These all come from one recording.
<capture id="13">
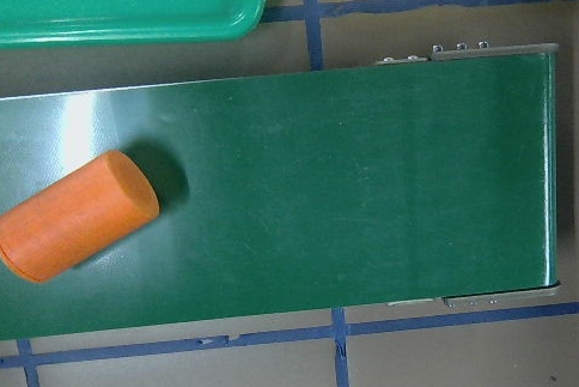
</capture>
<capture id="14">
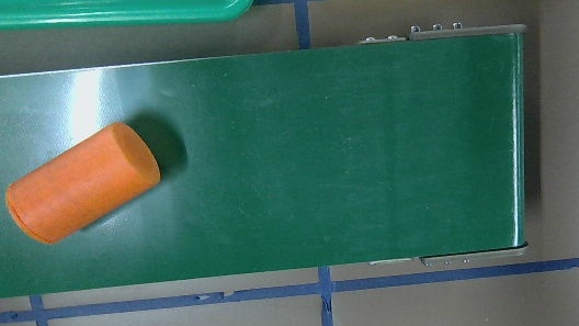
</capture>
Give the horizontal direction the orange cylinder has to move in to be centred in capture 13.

right

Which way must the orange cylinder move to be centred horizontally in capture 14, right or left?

right

